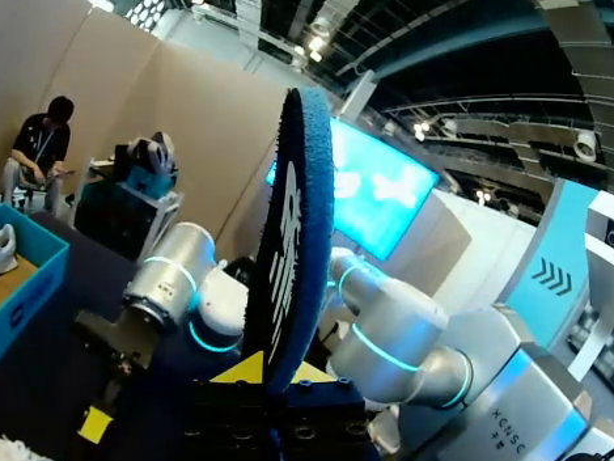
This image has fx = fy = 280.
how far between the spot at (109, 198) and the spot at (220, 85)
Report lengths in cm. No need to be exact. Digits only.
130
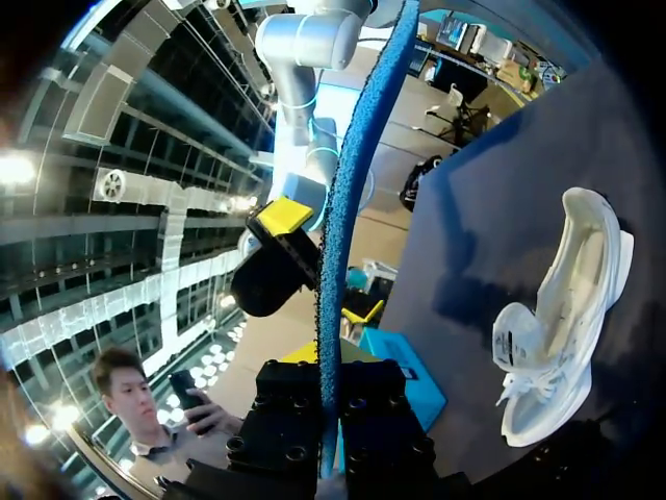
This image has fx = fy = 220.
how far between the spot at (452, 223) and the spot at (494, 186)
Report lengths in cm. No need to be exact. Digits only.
20
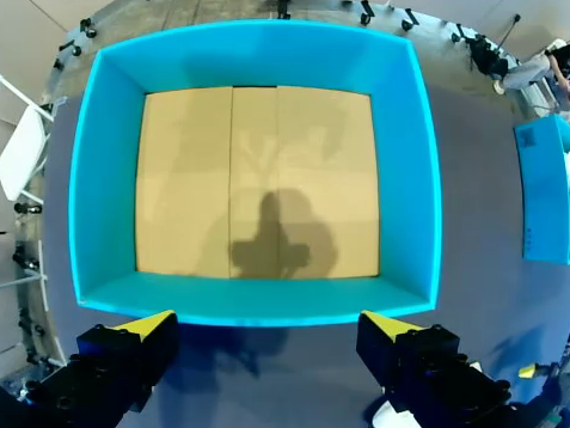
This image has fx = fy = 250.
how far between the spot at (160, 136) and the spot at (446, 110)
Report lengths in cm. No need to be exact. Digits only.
49
